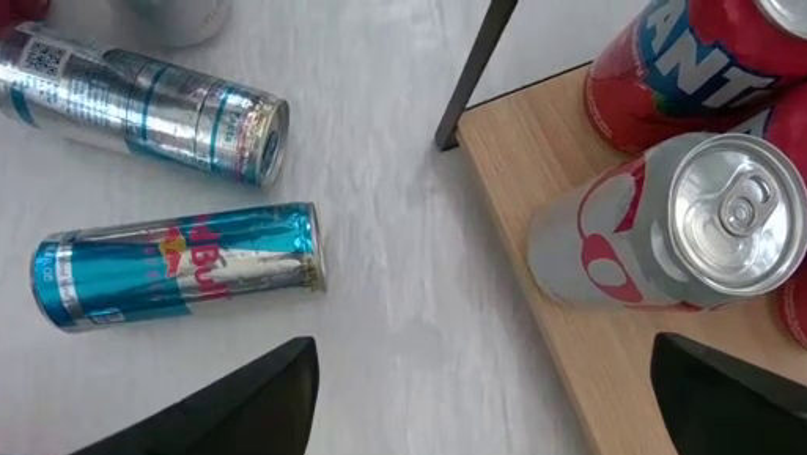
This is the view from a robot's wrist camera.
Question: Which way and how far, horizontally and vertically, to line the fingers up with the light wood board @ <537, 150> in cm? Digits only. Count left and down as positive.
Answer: (-4.7, -2.5)

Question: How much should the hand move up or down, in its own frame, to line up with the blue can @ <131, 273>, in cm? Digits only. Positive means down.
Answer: 2.7

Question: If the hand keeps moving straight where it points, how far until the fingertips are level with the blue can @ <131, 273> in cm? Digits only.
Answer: 13.8

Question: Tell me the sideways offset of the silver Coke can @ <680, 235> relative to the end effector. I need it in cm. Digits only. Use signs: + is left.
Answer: -6.9

